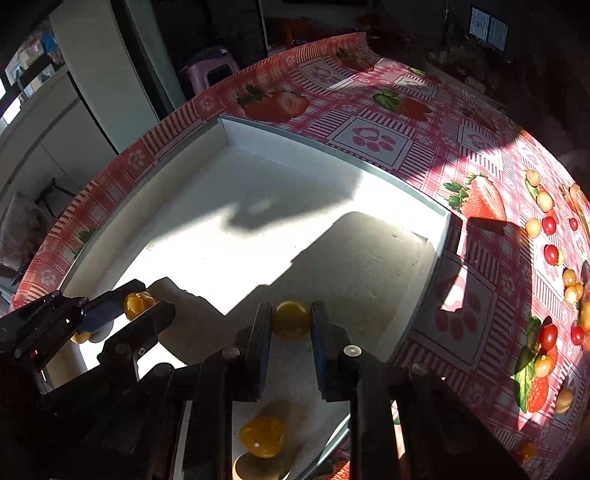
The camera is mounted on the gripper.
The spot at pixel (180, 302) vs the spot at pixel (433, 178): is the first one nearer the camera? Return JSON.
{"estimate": true}

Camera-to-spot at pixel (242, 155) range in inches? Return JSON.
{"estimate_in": 7.8}

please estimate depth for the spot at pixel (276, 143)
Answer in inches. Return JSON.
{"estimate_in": 6.8}

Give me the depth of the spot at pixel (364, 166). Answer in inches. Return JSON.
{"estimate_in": 5.6}

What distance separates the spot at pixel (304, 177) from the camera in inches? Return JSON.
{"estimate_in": 7.0}

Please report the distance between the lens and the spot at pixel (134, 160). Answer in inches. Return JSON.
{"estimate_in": 6.4}

